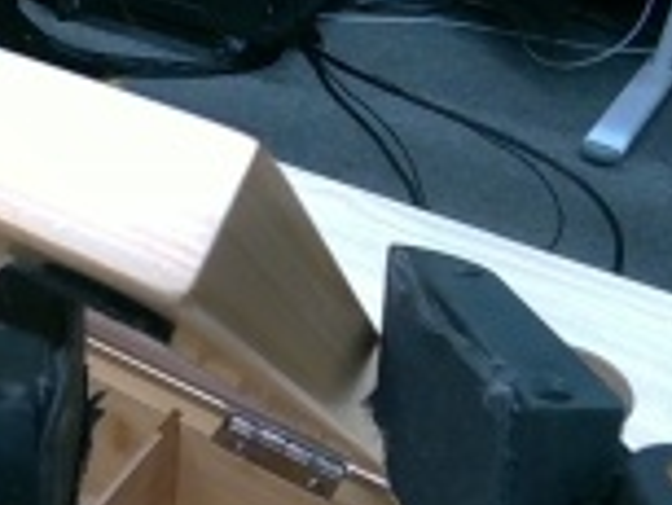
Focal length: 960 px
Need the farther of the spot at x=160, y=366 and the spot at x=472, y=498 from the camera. the spot at x=160, y=366
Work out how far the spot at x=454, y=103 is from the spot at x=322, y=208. 149.1 cm
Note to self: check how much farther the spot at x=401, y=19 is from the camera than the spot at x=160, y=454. 194.6 cm
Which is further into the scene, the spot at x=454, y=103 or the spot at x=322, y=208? the spot at x=454, y=103
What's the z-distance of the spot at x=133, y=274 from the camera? 7.0 cm
